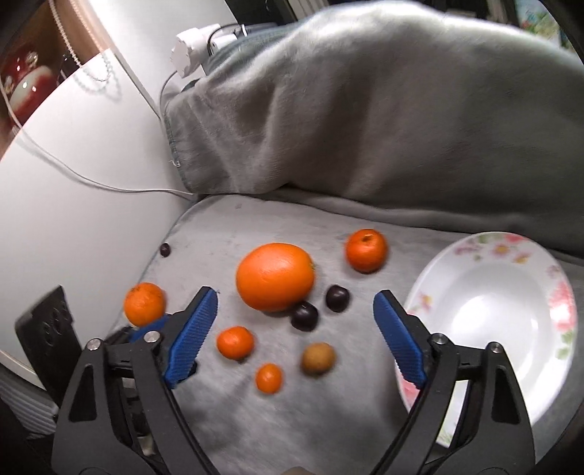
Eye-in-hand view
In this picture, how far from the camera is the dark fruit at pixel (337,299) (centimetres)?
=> Approximately 18.7cm.
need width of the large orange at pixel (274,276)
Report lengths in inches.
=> 2.8in wide.
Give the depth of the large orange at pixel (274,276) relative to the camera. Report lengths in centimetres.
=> It's 18.5cm away.
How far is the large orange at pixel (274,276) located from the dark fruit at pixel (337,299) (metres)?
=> Somewhere around 0.058m.
